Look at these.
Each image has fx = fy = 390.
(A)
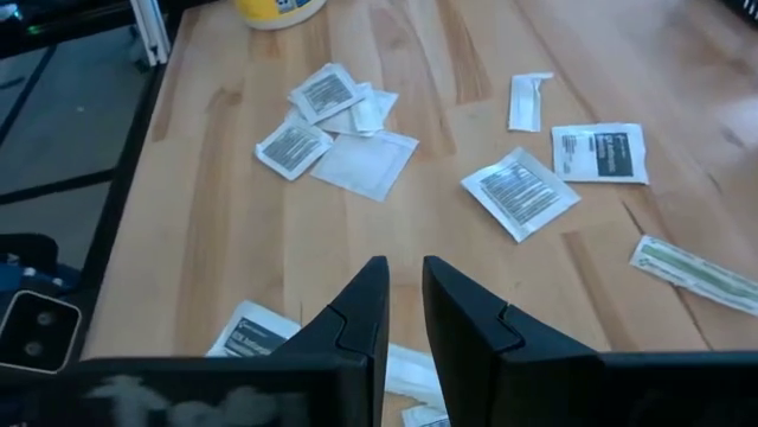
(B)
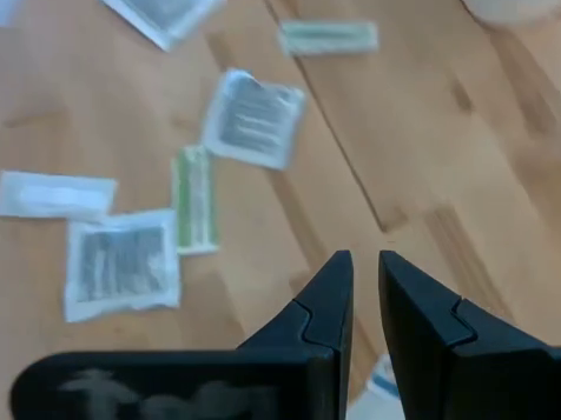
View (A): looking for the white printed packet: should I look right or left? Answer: right
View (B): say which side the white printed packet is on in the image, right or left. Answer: left
